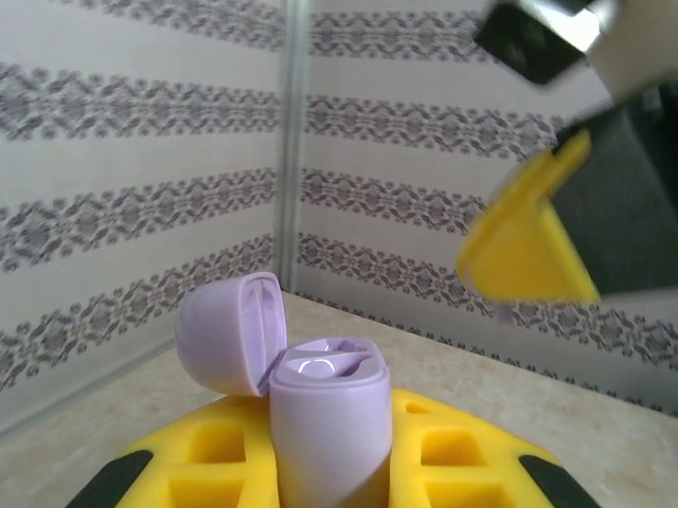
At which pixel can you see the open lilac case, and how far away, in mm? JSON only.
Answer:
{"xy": [323, 406], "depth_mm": 60}

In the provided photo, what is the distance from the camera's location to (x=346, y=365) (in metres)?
0.073

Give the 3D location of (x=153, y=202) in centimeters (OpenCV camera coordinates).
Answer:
(-24.9, -7.6, 57.7)

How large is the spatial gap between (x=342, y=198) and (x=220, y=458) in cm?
73.8

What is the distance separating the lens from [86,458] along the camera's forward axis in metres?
0.423

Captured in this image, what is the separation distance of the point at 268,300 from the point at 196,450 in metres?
0.029

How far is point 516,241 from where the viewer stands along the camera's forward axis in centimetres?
13.7

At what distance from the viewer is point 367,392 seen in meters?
0.061

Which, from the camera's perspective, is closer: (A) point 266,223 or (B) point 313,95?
(B) point 313,95

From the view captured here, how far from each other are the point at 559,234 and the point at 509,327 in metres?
0.634

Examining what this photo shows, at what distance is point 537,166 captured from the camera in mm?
174

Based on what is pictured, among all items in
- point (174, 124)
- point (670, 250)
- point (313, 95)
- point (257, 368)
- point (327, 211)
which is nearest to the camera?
point (257, 368)

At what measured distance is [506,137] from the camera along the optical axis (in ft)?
2.060

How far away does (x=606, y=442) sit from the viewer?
506 mm

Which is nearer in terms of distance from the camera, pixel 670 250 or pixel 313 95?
pixel 670 250

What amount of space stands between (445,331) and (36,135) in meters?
0.668

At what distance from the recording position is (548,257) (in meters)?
0.133

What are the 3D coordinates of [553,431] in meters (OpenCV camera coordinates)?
(0.279, 0.219, 0.519)
